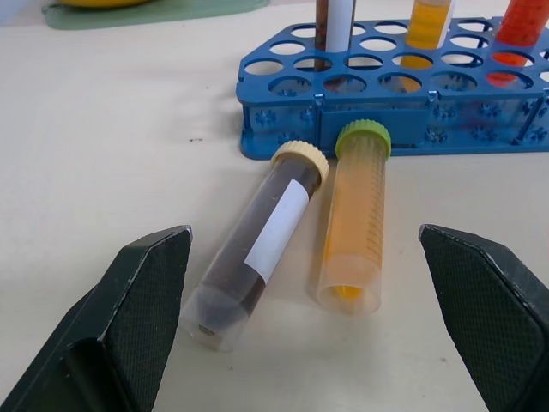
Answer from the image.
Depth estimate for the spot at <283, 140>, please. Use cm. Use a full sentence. Along the camera's viewing axis, the spot at <283, 140> is 23cm out.
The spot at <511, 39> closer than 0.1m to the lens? No
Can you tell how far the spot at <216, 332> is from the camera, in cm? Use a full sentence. The z-distance from the camera to the spot at <216, 332> is 13cm.
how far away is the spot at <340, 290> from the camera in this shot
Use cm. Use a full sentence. The spot at <340, 290> lies at roughly 15cm from the camera.
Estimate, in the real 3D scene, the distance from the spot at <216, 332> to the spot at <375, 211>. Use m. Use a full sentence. In the real scene, the spot at <216, 332> and the spot at <375, 211> are separated by 0.09m, point to point.
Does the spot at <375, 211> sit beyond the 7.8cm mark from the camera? Yes
